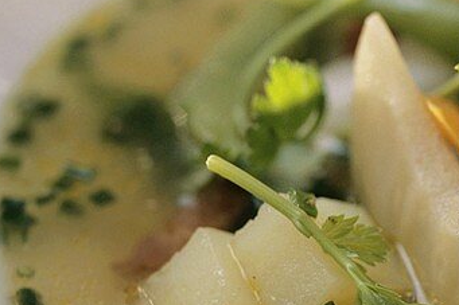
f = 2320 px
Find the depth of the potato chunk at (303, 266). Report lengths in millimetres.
approximately 382 millimetres
